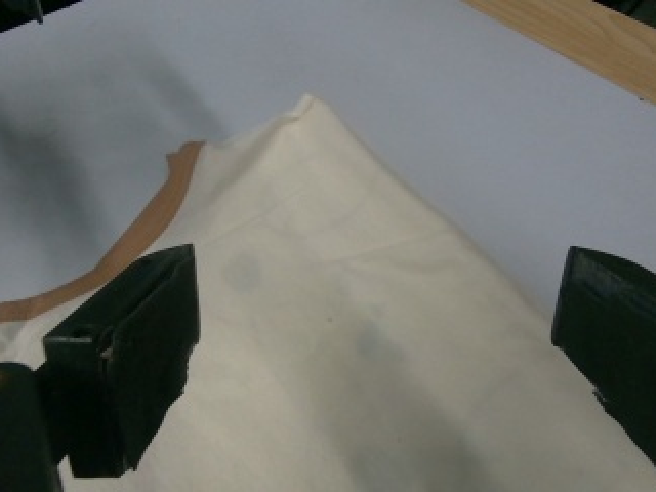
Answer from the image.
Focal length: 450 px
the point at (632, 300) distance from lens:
7.5 centimeters
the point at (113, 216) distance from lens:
25.8 centimeters
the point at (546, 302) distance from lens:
19.9 centimeters
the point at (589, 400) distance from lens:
17.4 centimeters
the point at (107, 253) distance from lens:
24.2 centimeters
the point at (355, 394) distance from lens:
18.6 centimeters
